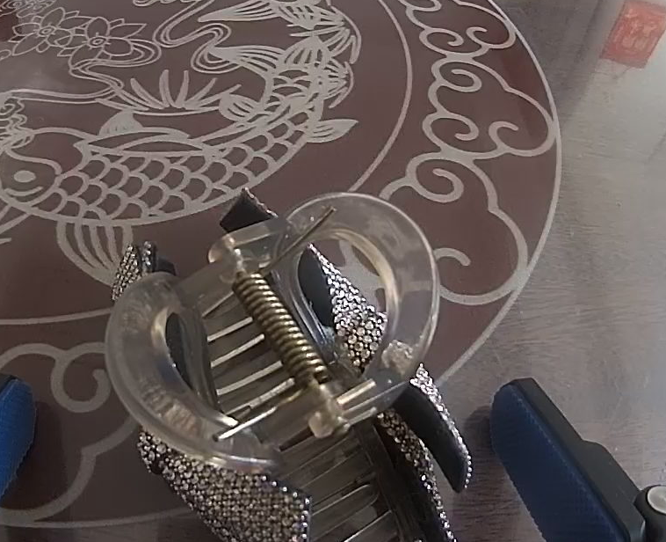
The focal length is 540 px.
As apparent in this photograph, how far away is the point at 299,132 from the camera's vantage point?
0.527ft

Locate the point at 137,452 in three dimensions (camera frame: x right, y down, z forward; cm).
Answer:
(-4.1, 4.0, 10.7)

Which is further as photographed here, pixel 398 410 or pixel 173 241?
pixel 173 241

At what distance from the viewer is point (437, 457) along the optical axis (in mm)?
95

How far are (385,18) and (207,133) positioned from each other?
95mm

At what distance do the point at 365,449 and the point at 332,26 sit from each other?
0.522 ft

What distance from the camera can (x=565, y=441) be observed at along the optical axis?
0.090 m

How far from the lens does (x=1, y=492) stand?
0.087 m

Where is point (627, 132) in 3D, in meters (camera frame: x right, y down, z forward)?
(0.116, -0.050, 0.183)

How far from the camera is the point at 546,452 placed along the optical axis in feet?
0.305

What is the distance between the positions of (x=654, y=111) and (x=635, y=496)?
180 mm

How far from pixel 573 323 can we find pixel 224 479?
0.332 ft

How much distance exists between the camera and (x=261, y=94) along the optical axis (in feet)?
0.551

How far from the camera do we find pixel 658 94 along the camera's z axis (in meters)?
0.201

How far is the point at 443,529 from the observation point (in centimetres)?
9.6

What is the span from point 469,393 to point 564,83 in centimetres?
13.7

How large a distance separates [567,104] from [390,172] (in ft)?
0.281

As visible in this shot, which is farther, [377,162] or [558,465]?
[377,162]

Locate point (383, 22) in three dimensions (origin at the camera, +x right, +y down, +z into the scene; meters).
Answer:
(0.022, -0.098, 0.199)

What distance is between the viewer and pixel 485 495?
0.111 metres

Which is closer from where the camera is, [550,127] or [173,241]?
[173,241]

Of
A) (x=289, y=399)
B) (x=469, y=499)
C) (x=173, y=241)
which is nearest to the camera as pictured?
(x=289, y=399)

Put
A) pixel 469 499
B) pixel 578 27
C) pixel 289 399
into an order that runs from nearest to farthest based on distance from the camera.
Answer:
pixel 289 399
pixel 469 499
pixel 578 27
